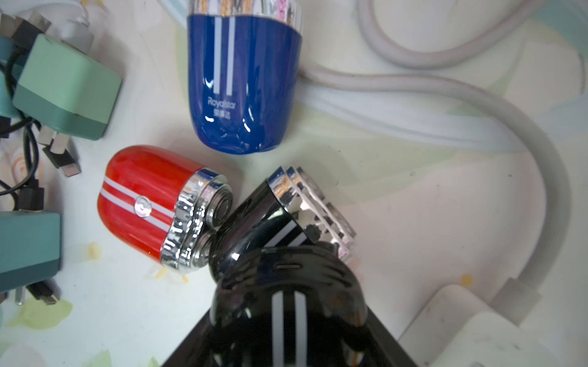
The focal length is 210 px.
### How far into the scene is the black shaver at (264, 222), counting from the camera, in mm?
approximately 96 mm

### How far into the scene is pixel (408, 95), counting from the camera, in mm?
approximately 114 mm

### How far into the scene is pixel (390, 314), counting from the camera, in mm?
approximately 120 mm

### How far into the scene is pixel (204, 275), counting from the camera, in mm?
approximately 138 mm

